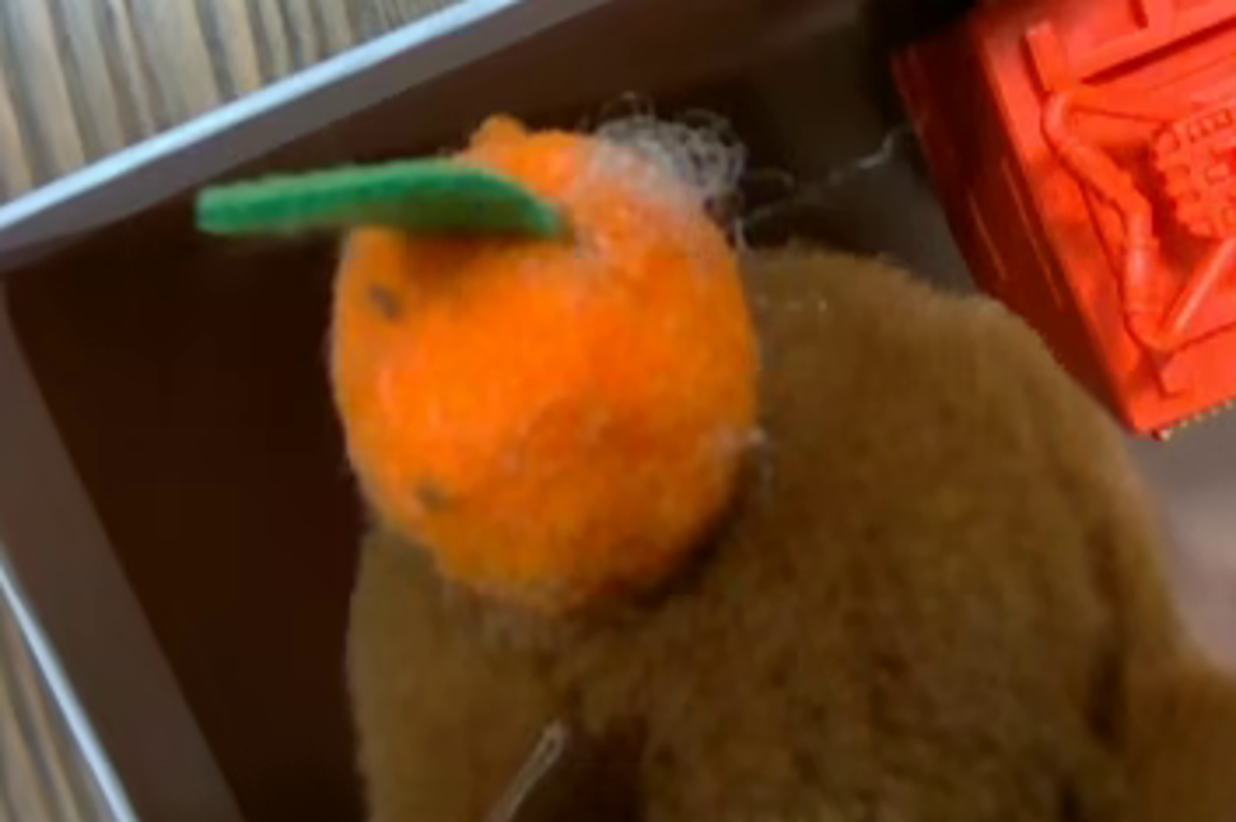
### Reading the photo row by row from the top, which of the brown plush toy or the orange ball would you reach first?
The orange ball.

### Using screen coordinates where y increases downward, is the dy needed to move a cursor from the brown plush toy to the green leaf negative or positive?
Negative.

### If the arm must approach the green leaf from the side without crossing over the brown plush toy in the image, should it come from the left or right?
Left.

